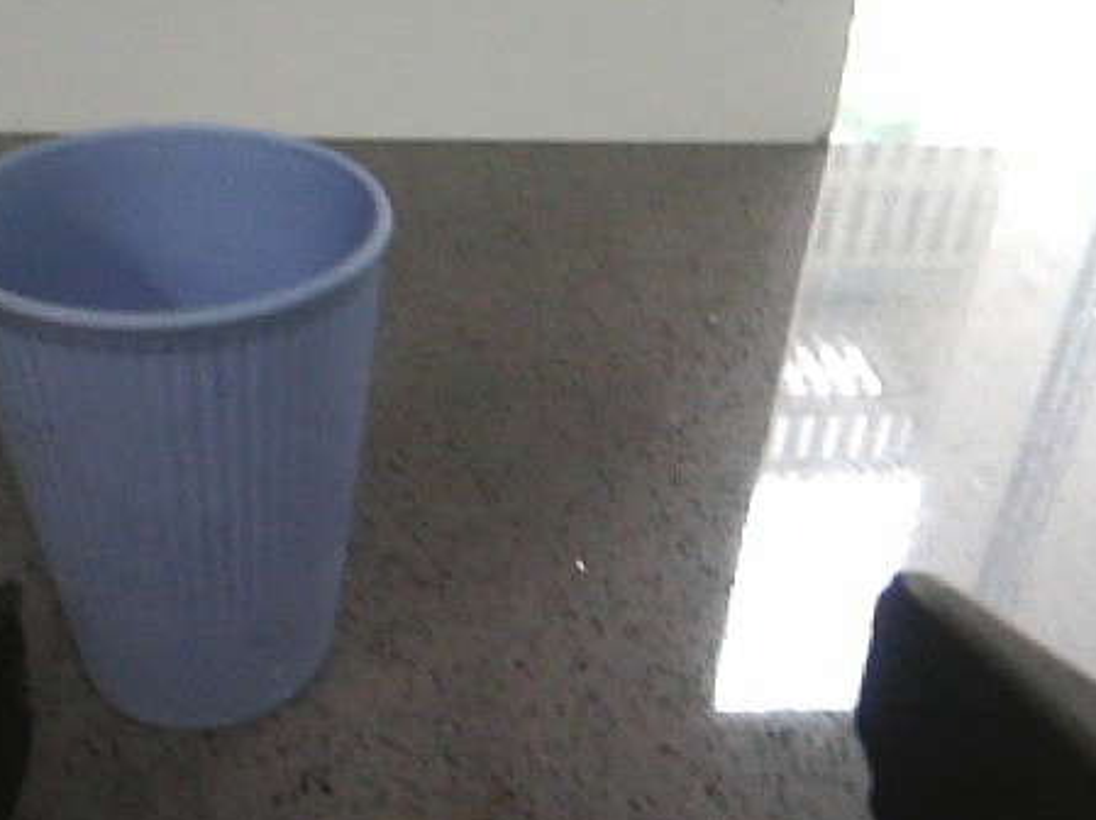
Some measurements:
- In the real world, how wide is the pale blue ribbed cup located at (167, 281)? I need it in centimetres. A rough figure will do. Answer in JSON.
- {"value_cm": 7}
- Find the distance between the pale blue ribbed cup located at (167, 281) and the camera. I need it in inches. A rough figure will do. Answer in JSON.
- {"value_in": 11}
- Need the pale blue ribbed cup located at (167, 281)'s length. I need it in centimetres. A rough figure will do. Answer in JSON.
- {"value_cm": 12}
